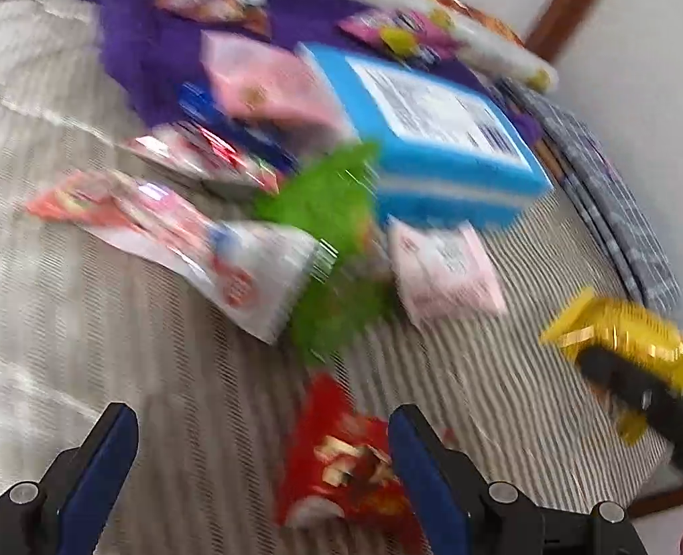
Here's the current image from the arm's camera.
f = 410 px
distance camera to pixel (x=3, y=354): 10.5 centimetres.
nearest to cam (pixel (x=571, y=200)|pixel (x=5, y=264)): Pixel (x=5, y=264).
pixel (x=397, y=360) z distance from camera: 18.3 centimetres.
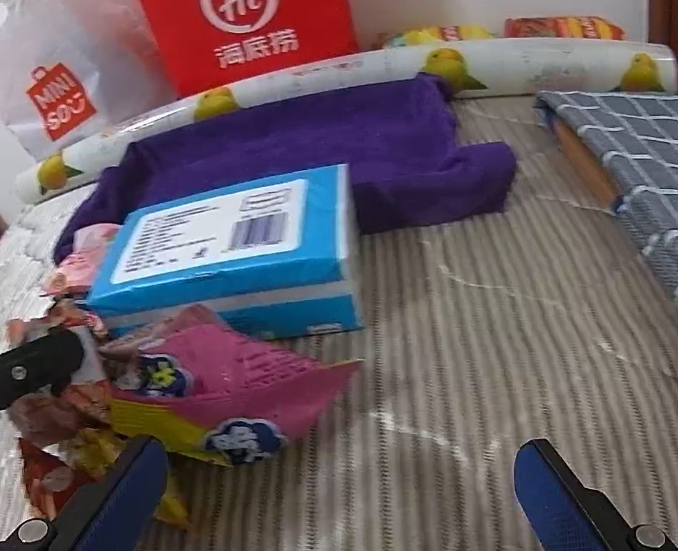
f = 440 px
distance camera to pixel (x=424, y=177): 27.5 centimetres.
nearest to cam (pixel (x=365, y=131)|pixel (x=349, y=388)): Pixel (x=349, y=388).
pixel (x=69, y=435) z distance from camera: 16.4 centimetres.
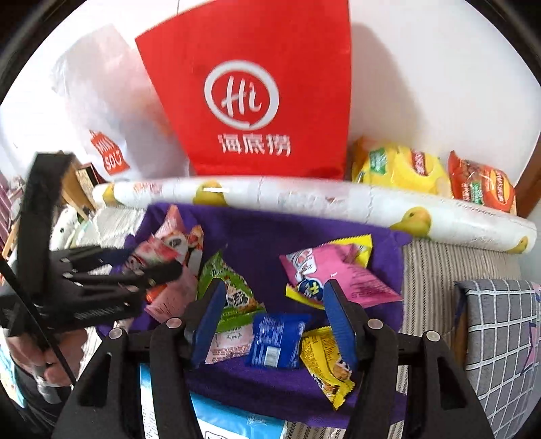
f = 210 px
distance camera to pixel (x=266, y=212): 24.3 centimetres.
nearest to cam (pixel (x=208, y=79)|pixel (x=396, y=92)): Pixel (x=208, y=79).
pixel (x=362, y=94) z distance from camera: 24.3 centimetres.
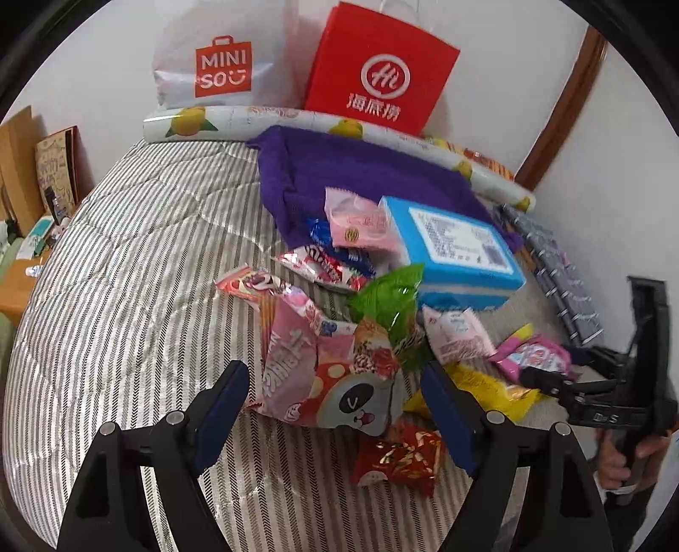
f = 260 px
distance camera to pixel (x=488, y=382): 14.8 centimetres.
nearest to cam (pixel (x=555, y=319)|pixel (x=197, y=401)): Pixel (x=197, y=401).
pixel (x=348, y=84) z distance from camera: 32.7 centimetres.
